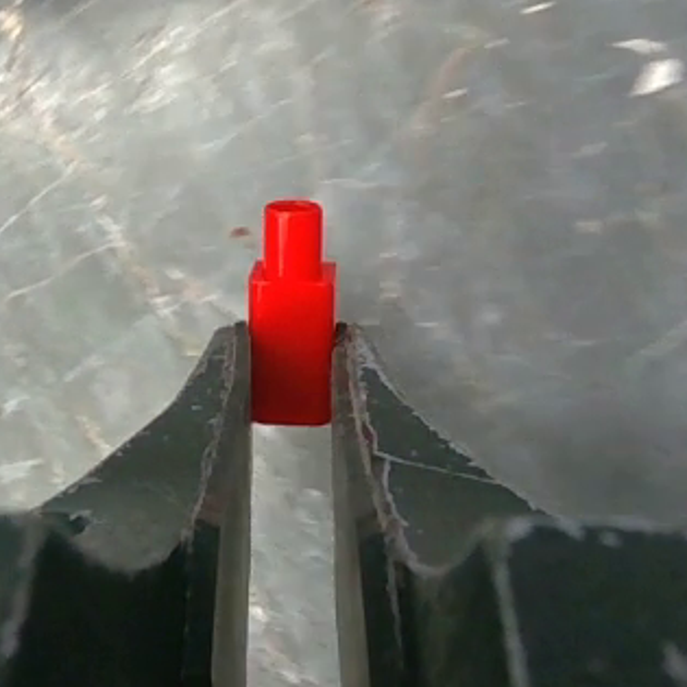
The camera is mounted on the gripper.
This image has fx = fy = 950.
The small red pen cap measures 1.3 centimeters across.
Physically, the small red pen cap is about 3.4 centimeters in length.
